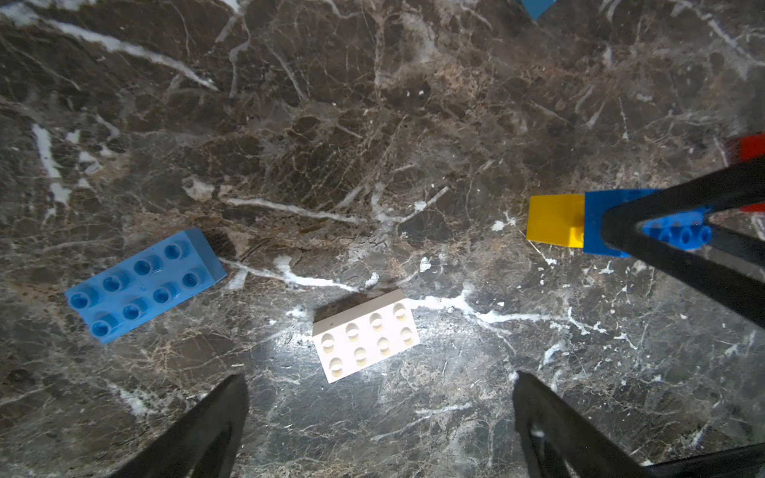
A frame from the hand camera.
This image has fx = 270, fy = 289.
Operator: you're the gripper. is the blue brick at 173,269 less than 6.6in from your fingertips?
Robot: yes
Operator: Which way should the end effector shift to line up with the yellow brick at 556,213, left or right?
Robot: right
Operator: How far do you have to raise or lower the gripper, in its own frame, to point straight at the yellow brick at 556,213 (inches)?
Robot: 0.9in up
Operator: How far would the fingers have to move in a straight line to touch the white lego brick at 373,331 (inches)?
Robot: approx. 2.9in
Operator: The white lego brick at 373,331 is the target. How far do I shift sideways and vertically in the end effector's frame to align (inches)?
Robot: 0.2in left, 1.5in down
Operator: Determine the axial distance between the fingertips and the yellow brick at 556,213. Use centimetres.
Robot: approx. 10.6cm
